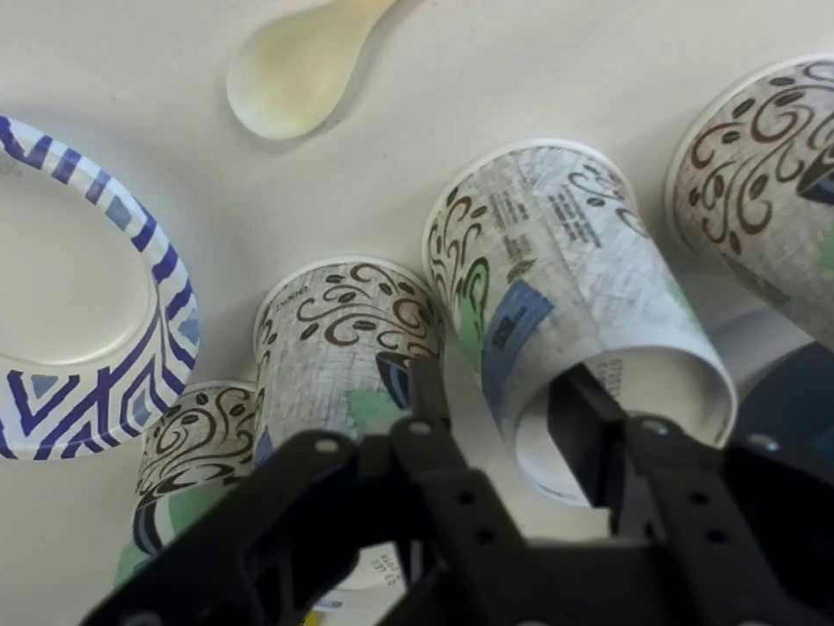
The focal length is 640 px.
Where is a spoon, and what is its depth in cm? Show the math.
Location: (288, 75)
Edge pixels: (258, 29), (348, 79)
Size in the image = √((348 − 258)² + (79 − 29)²) = 103 px
Real size ≈ 3.3 cm
Depth = focal length × real size ÷ size in the image = 640 × 3.3 ÷ 103 = 20.5 cm
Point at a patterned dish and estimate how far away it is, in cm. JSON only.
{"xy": [18, 407], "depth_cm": 27.8}
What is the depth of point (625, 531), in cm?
11.5
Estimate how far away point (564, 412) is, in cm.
15.7
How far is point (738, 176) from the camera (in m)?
0.217
